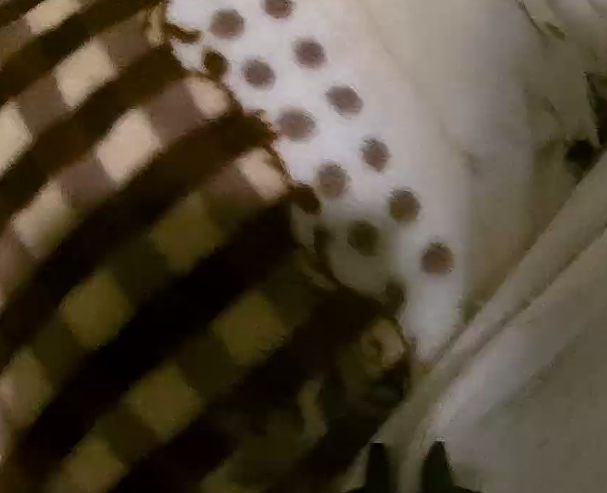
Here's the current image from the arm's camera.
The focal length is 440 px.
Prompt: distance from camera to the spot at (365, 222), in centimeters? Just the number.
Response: 13.1

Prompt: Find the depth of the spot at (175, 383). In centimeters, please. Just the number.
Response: 10.9

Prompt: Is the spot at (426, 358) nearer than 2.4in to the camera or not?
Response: No

